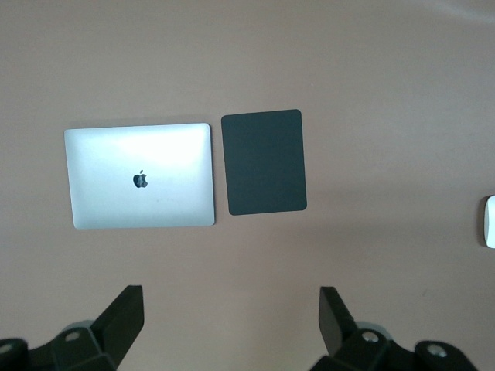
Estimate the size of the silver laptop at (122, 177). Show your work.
Physical size ≈ 30.6 cm
Edge pixels: (69, 180), (211, 173)
Apparent size = sqrt((211 - 69)^2 + (180 - 173)^2) = 142 px
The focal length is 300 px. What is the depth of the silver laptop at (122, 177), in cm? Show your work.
Distance from the camera = focal length * physical size / apparent size = 300 * 30.6 / 142 = 64.6 cm
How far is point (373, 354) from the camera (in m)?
0.096
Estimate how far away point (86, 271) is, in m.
0.656
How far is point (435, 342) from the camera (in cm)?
10.0
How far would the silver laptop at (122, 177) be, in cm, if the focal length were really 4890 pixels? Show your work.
Distance from the camera = focal length * physical size / apparent size = 4890 * 30.6 / 142 = 1053.8 cm
